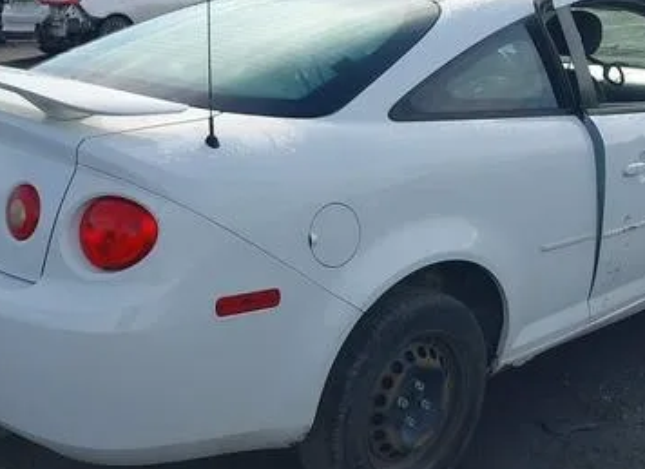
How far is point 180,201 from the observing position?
8.56 feet

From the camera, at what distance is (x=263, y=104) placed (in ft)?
10.00

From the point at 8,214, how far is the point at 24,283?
0.71ft

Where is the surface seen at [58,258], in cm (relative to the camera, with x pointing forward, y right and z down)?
(267, -67, 6)

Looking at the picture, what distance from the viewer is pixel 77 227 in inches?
105

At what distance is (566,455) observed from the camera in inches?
142

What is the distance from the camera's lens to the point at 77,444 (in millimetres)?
2663

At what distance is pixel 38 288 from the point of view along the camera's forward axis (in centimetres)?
268

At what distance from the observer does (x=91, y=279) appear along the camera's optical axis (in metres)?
2.62

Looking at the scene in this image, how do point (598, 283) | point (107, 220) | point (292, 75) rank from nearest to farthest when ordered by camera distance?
point (107, 220) < point (292, 75) < point (598, 283)

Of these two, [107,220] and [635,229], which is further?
[635,229]

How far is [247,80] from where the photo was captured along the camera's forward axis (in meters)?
3.19

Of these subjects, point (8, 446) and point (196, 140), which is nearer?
point (196, 140)

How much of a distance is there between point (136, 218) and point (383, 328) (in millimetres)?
802

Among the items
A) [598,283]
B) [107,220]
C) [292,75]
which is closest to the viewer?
[107,220]

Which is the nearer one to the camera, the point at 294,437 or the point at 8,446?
the point at 294,437

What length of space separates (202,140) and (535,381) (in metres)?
2.04

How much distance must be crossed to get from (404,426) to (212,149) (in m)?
1.08

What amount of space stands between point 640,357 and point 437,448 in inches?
57.5

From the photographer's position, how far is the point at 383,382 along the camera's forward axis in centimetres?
312

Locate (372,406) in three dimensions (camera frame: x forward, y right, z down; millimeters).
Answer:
(3065, 146, 504)

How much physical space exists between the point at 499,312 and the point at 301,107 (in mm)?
999

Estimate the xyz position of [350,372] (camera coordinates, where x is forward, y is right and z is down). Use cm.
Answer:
(296, 8, 39)
